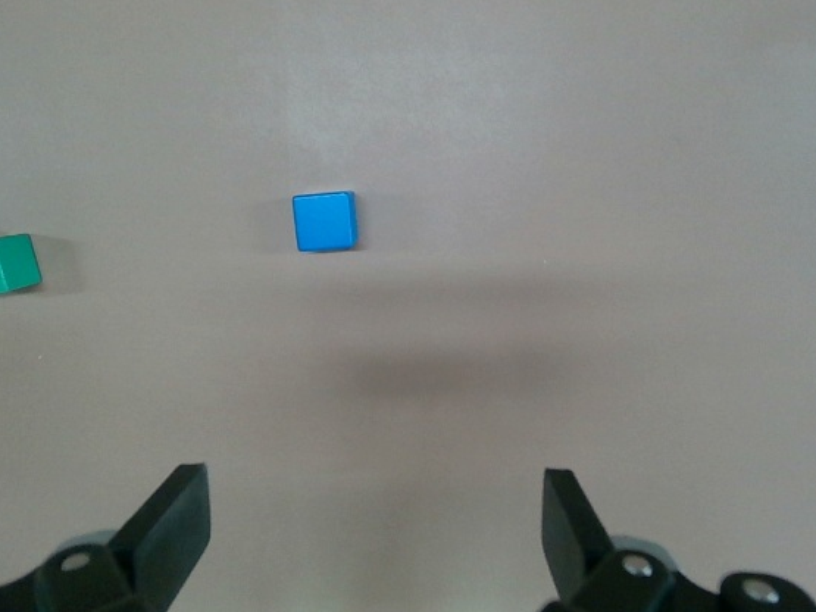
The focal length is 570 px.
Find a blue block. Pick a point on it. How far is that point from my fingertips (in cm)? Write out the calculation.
Where the fingertips would meet: at (380, 480), depth ≈ 16.4 cm
Blue block: at (324, 218), depth ≈ 50.2 cm
Forward = object depth - fingertip depth = 50.2 - 16.4 = 33.8 cm
Right of the fingertips ≈ -7.2 cm
Down from the fingertips ≈ -10.8 cm
Straight-line distance = √(forward² + right² + down²) = √(33.8² + (-7.2)² + (-10.8)²) = 36.2 cm
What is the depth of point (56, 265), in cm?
55.7
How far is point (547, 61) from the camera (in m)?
0.525
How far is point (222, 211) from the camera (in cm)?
54.8
